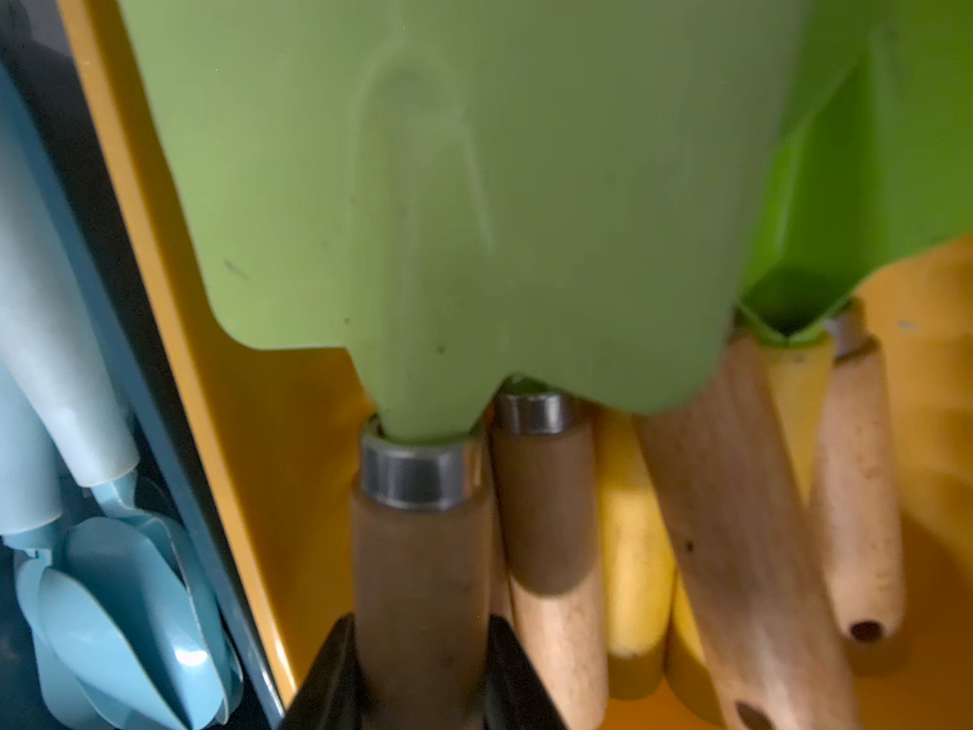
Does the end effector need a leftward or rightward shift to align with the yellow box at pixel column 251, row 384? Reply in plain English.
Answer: To center on the yellow box at pixel column 251, row 384, the arm must translate left.
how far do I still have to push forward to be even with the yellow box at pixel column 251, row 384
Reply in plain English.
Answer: Projected onto the approach axis, the distance from the fingertips to the yellow box at pixel column 251, row 384 comes to 0.8 in.
